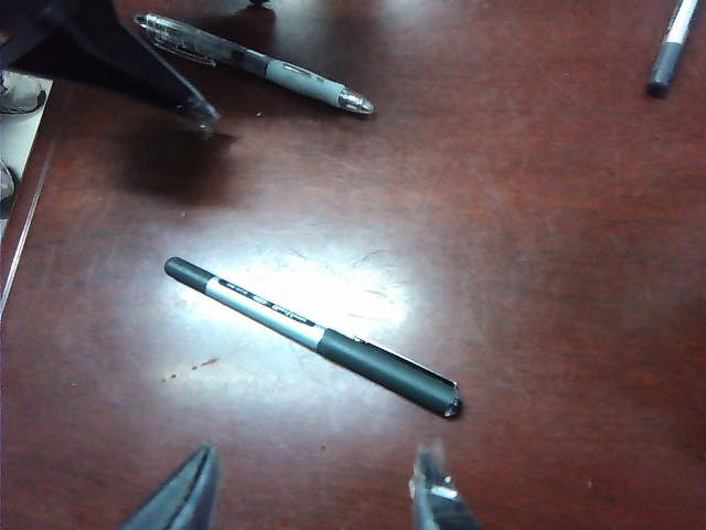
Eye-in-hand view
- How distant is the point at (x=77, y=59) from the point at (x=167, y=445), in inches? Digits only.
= 6.1
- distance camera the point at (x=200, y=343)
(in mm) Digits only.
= 212
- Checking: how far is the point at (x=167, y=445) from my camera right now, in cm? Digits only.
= 20.1
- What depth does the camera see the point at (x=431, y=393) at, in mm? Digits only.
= 189
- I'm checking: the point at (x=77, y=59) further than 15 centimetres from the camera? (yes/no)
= Yes.
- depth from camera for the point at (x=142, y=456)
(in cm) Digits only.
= 20.0
